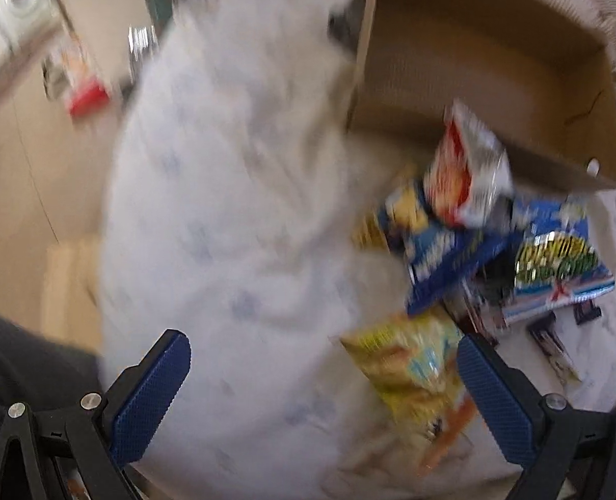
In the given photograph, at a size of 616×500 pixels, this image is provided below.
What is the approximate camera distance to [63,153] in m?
0.801

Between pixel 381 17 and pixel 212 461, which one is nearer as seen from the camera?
pixel 212 461

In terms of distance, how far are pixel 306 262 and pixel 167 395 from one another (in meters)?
0.149

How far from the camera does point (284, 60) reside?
30.1 cm

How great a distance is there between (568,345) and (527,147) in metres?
0.182

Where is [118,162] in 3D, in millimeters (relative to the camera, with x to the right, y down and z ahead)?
(-187, -85, 260)

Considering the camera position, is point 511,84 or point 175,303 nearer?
point 175,303

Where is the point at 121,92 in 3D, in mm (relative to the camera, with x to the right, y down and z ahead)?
(-494, -406, 641)

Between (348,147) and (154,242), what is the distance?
177 mm

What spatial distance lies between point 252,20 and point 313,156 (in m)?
0.255

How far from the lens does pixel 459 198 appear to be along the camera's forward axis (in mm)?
172

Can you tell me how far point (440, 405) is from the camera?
15.5 cm

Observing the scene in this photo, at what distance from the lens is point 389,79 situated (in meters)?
0.267

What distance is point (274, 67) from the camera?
295 mm

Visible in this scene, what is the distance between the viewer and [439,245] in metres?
0.181

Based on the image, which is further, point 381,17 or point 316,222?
point 381,17

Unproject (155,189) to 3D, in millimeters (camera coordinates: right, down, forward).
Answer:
(-130, -51, 241)

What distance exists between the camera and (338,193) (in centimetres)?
24.3

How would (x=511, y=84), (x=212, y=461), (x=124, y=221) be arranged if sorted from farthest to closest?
(x=511, y=84)
(x=124, y=221)
(x=212, y=461)

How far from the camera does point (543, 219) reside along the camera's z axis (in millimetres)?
176

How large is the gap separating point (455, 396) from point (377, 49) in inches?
12.29

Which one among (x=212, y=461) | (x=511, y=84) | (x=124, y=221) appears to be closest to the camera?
(x=212, y=461)

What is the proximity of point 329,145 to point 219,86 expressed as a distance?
13.5 centimetres
